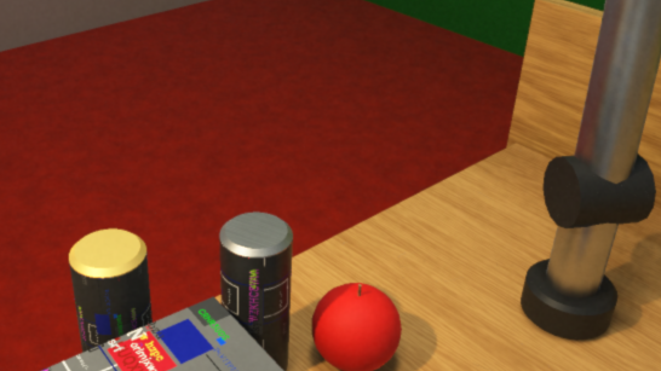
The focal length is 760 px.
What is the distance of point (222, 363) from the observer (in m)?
0.496

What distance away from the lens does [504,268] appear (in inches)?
29.52

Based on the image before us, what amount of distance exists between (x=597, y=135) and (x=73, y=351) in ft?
5.086

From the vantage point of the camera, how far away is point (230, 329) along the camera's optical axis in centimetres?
52.3

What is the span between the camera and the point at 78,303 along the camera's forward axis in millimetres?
525

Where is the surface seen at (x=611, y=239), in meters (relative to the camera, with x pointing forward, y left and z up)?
(0.640, -0.226, -0.043)

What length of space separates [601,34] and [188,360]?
373 mm

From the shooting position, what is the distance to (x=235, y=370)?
0.492 meters

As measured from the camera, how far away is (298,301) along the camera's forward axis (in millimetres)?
690

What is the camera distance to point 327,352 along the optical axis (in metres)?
0.597

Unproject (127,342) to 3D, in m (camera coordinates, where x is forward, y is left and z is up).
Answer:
(0.505, 0.135, -0.105)

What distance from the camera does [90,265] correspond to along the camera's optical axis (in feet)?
1.657

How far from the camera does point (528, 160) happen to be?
93.1cm

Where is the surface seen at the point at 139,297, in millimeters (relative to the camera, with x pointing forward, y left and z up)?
(529, 133, -79)
